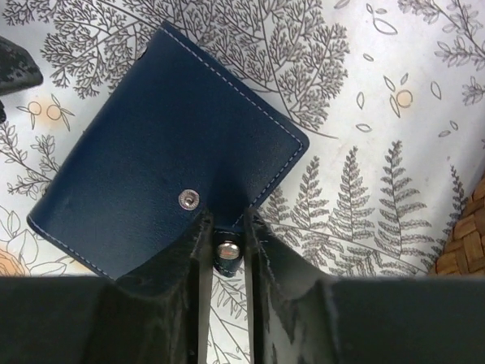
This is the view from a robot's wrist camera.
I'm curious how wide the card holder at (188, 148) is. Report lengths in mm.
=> Probably around 68 millimeters.
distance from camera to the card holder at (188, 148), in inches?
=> Roughly 5.5 inches.
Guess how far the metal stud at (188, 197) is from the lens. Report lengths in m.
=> The depth is 0.143 meters.
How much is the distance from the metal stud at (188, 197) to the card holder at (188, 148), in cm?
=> About 2.0 centimeters apart.
